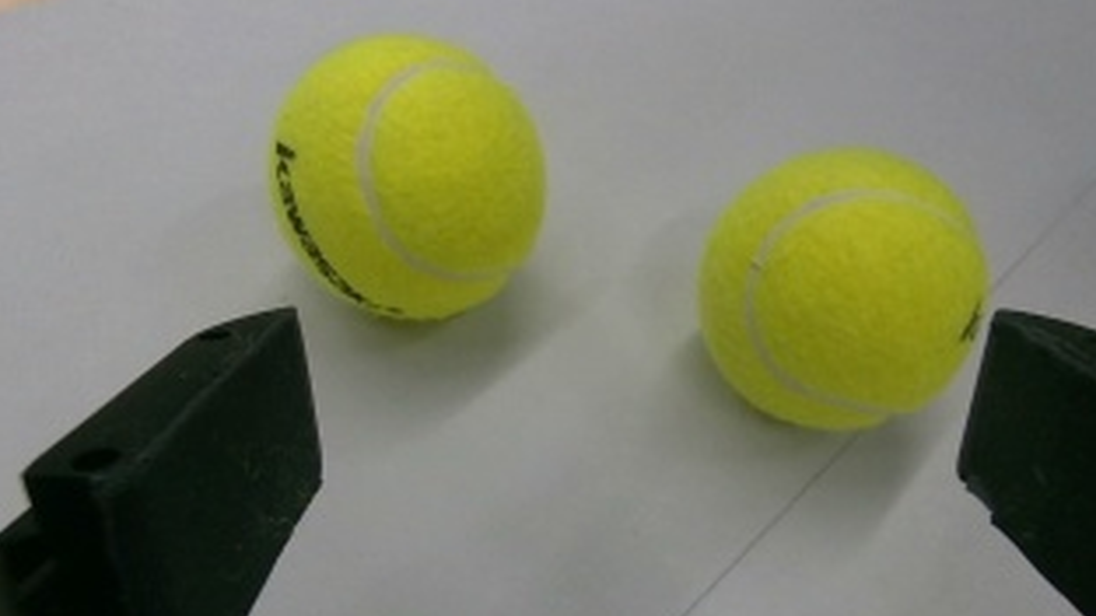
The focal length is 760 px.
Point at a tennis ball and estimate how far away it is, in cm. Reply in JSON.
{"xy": [407, 162], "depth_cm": 15.5}
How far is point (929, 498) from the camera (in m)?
0.195
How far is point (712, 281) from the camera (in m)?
0.176
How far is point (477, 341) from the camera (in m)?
0.204
